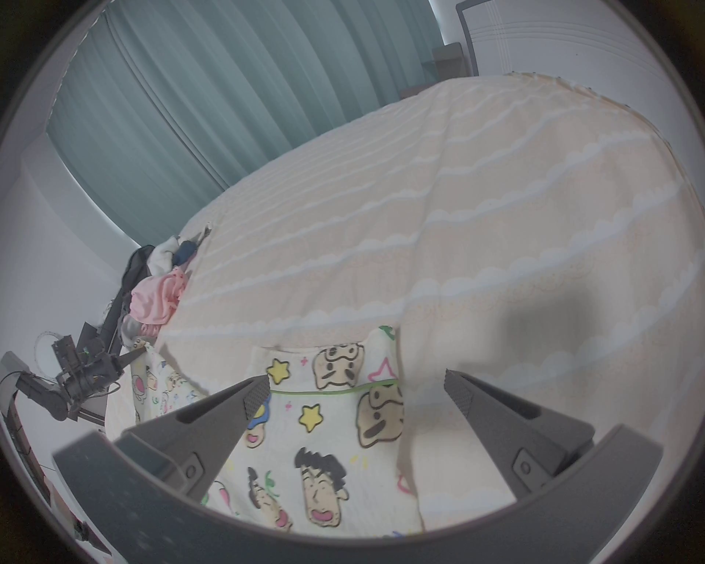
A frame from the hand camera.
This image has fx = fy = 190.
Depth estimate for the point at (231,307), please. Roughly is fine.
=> About 26cm.
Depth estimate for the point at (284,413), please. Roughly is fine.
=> About 14cm.
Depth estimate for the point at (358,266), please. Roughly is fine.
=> About 20cm.
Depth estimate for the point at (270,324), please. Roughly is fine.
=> About 21cm.
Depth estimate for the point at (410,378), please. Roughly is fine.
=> About 12cm.
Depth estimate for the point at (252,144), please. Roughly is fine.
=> About 101cm.
